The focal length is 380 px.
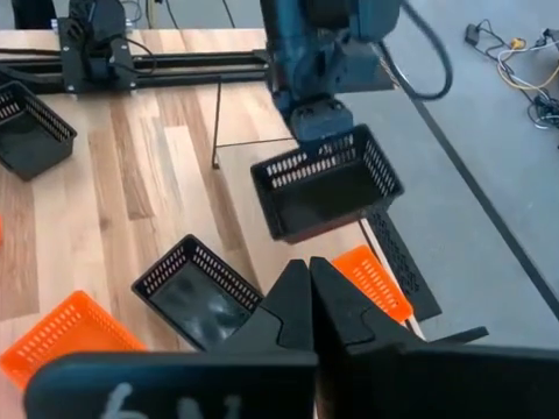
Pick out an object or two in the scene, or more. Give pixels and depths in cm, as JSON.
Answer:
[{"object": "black basket", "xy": [326, 191], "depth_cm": 47.4}]

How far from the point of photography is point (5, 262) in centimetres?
50.7

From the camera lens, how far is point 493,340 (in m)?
1.608

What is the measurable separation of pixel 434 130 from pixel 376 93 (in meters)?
0.409

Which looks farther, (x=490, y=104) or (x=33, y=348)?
(x=490, y=104)

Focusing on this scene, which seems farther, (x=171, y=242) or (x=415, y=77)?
(x=415, y=77)

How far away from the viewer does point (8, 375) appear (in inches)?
16.18

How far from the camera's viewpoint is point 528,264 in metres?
1.877

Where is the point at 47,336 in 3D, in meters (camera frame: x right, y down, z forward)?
(-0.292, 0.160, 0.458)

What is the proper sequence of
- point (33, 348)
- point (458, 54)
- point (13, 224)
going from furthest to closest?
1. point (458, 54)
2. point (13, 224)
3. point (33, 348)

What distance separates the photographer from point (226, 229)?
24.39 inches

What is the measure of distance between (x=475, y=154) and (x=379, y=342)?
2.468 metres

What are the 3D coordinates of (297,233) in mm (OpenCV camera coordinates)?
(21, 28, 444)

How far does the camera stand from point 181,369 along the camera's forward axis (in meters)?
0.034

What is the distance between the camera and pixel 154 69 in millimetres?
762

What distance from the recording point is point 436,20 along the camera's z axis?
2968 mm

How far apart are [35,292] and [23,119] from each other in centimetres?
32.6

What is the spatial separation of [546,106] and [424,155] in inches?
48.85
